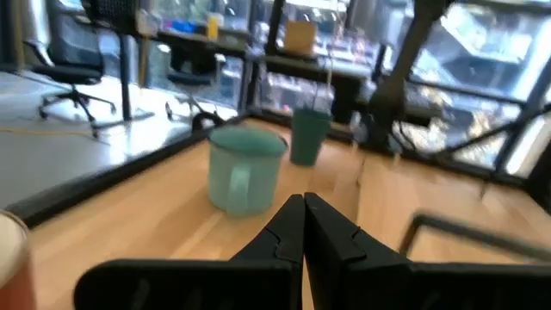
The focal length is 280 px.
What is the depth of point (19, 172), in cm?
166.4
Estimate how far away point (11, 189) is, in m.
1.524
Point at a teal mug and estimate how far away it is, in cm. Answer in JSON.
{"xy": [238, 197], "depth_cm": 32.7}
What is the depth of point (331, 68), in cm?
114.8
